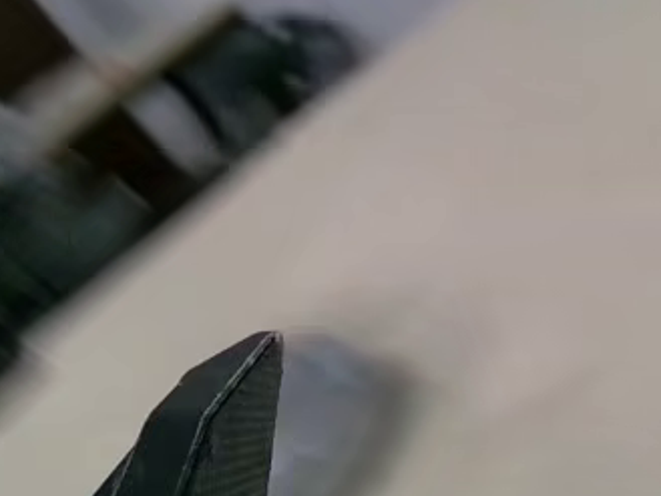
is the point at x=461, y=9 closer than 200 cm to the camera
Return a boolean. true
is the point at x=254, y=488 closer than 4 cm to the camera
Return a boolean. false
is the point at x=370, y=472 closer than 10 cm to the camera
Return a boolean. false
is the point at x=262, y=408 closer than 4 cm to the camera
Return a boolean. false
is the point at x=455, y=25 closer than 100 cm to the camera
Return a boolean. true
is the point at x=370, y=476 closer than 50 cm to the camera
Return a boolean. true
